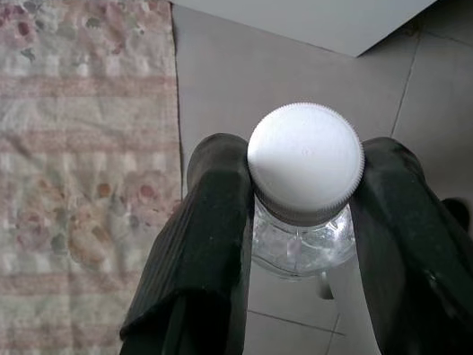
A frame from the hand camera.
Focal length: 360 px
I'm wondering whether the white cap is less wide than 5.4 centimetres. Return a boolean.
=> True
